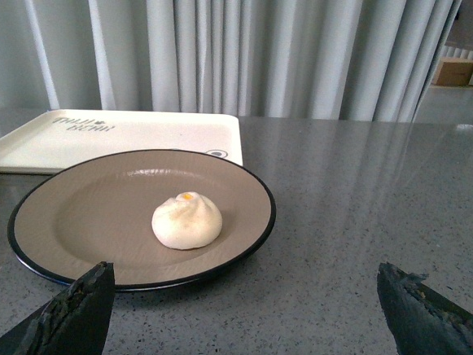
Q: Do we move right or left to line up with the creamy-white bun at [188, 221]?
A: left
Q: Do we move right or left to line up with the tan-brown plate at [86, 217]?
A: left
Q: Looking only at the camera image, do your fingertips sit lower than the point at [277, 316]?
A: no
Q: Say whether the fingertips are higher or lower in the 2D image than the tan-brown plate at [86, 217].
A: lower
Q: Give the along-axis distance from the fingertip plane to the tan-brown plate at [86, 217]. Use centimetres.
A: 17.7
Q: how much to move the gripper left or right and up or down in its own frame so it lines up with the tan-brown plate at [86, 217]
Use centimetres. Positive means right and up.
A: [-12.7, -9.7]
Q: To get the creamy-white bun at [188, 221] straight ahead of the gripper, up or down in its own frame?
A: down
